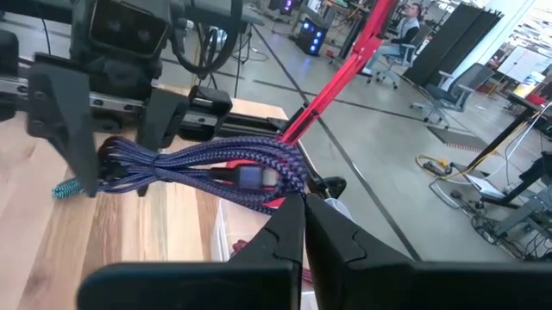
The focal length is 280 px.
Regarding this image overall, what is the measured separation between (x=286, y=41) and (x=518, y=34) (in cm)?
400.4

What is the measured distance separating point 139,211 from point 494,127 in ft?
20.000

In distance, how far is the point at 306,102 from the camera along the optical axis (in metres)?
3.492

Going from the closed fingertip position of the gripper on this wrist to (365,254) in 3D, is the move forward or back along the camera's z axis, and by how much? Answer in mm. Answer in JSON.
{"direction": "back", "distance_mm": 49}

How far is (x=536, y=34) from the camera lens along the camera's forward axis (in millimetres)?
4539

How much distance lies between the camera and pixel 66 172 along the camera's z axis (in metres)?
0.385

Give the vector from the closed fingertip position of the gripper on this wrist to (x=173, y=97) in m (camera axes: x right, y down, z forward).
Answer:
(-0.088, -0.063, 0.101)

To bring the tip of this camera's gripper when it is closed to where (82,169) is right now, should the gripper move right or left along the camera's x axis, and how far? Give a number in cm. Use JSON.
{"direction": "left", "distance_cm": 11.8}

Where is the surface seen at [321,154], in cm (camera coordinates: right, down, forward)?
(42.0, -1.5, 261.1)

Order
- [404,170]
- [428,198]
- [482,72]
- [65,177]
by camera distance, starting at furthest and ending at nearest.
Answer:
[482,72] > [404,170] > [428,198] > [65,177]

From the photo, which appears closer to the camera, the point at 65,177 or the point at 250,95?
the point at 65,177

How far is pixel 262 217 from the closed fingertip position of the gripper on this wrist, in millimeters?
356

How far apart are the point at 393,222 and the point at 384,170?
0.756 m

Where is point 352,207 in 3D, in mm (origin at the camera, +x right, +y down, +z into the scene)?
(587, 393, 2151)

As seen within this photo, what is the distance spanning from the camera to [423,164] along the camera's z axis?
3.296m

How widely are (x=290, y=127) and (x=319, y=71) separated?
14.947ft

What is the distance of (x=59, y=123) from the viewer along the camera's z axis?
0.160m

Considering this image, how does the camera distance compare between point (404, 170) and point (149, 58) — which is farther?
point (404, 170)

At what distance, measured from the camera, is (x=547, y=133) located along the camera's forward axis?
262.7 cm

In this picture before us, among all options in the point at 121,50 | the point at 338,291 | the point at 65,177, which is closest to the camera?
the point at 338,291

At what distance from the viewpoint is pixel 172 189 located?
17.00 inches

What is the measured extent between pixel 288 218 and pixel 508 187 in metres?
4.073

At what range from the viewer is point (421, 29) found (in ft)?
17.605

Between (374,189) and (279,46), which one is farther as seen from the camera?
(279,46)

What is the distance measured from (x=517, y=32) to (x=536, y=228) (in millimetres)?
3972

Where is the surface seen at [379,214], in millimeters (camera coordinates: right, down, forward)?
(822, 466, 2206)

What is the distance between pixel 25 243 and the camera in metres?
0.300
